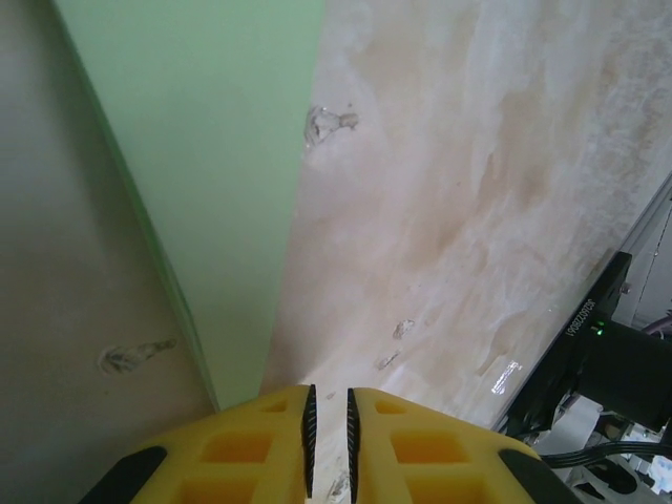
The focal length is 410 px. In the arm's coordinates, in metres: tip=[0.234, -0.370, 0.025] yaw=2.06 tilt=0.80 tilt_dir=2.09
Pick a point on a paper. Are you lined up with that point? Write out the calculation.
Paper: pixel (209, 138)
Where the gripper would land, going straight down: (302, 384)
Gap right in the picture: about -0.018 m
Gap up in the picture: about 0.060 m
Picture right, in the arm's axes = (cos(yaw), sin(yaw)) = (cos(2.06), sin(2.06)) = (-0.470, 0.883)
Picture up, in the arm's axes = (-sin(yaw), cos(yaw)) = (-0.883, -0.470)
Move = gap right * picture right + gap up * picture up = -0.018 * (-0.470, 0.883) + 0.060 * (-0.883, -0.470) = (-0.045, -0.044) m
Goal = tip + move = (0.234, -0.370) + (-0.045, -0.044) = (0.189, -0.414) m
Distance to move = sqrt((-0.045)^2 + (-0.044)^2) = 0.063 m
Lined up (within 0.02 m)? 0.063 >= 0.02, so no
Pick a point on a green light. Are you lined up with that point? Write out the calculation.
Green light: pixel (600, 333)
Where the gripper would land, going straight down: (302, 384)
Gap right in the picture: about 0.268 m
Gap up in the picture: about -0.108 m, after correcting for the viewing angle (in raw pixels, the point is above the landing spot)
Picture right, in the arm's axes = (cos(yaw), sin(yaw)) = (cos(2.06), sin(2.06)) = (-0.470, 0.883)
Picture up, in the arm's axes = (-sin(yaw), cos(yaw)) = (-0.883, -0.470)
Move = gap right * picture right + gap up * picture up = 0.268 * (-0.470, 0.883) + (-0.108) * (-0.883, -0.470) = (-0.031, 0.287) m
Goal = tip + move = (0.234, -0.370) + (-0.031, 0.287) = (0.203, -0.083) m
Distance to move = sqrt((-0.031)^2 + 0.287^2) = 0.289 m
Lined up (within 0.02 m)? 0.289 >= 0.02, so no
